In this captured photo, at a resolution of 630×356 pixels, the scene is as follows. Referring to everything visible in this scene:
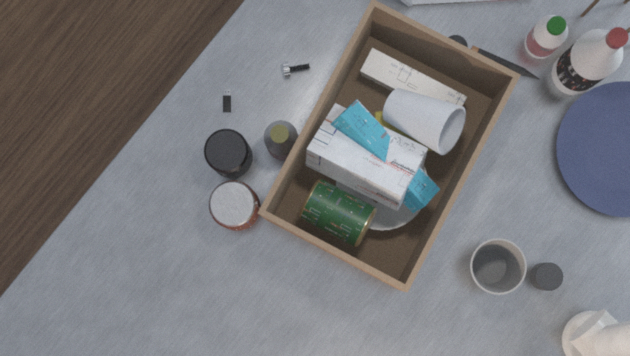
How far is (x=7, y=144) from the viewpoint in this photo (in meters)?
2.568

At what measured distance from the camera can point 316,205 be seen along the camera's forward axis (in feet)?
5.831

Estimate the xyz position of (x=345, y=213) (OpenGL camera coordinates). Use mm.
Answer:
(50, -58, -1773)

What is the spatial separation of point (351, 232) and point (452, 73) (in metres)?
0.339

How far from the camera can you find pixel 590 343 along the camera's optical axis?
5.747 feet

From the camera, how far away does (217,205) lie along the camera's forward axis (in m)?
1.799

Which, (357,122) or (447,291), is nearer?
(357,122)

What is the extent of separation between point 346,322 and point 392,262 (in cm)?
13.0

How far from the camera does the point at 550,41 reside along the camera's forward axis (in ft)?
5.938

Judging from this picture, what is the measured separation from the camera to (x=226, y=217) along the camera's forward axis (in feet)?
5.897

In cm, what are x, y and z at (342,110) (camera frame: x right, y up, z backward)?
(4.5, 10.9, -176.9)

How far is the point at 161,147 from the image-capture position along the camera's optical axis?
1918 millimetres

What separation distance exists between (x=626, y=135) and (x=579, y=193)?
0.451 ft

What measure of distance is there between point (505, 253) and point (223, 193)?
48.9 cm

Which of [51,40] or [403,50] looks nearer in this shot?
[403,50]

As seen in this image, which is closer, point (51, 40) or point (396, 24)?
point (396, 24)

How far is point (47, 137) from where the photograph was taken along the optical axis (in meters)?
2.569
